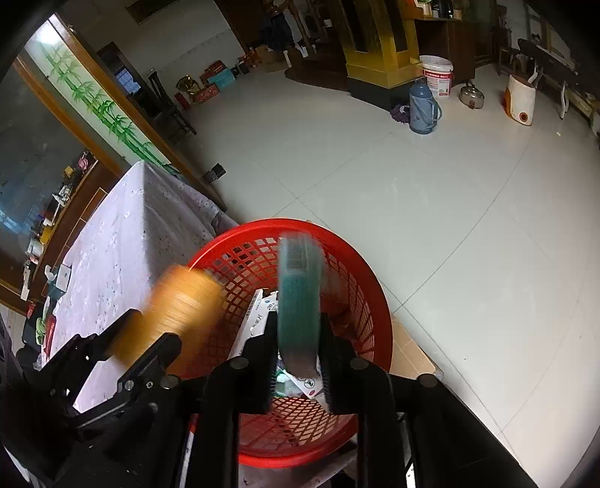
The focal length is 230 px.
Operator: Tell me the depth offset from the teal packet at [300, 300] to pixel [139, 301].
Robot: Pixel [139, 301] is farther by 0.173 m.
Operator: Tell me the depth offset from pixel [445, 258] to pixel [323, 128].
Robot: Pixel [323, 128] is farther by 0.640 m.
Operator: Tell me the depth offset from pixel [452, 350] to pixel [381, 117].
Robot: Pixel [381, 117] is farther by 0.667 m.
Operator: Depth to pixel [177, 323], please.
Robot: About 0.144 m.
Operator: distance from pixel [452, 350] to the teal packet at [300, 300]?
Robot: Roughly 0.941 m.
Operator: How far away from the viewer does pixel [244, 188] sit?
Robot: The depth is 1.482 m.
